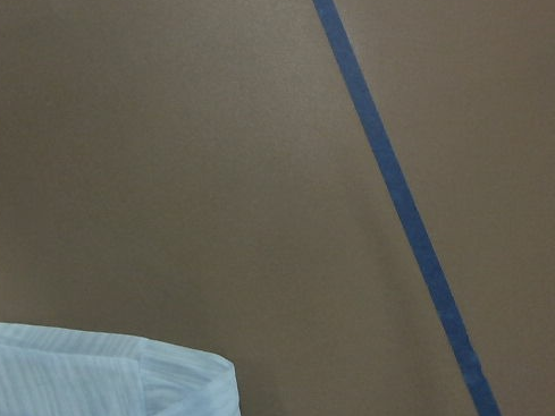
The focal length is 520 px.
Along the camera's viewing axis, pixel (x=480, y=247) is 0.26 metres out.
Pixel (x=388, y=183) appears at a camera distance of 0.27 metres.
In this image, the depth of pixel (x=36, y=79) is roughly 0.28 metres.
The camera's distance to pixel (x=69, y=201) comes out to 0.27 metres.
The estimated distance from pixel (x=314, y=160) to pixel (x=162, y=315) is 0.11 metres.
Relative to the camera, pixel (x=314, y=160) sits at a depth of 0.27 metres.
The estimated distance from pixel (x=480, y=247) to pixel (x=388, y=183) is 0.05 metres.
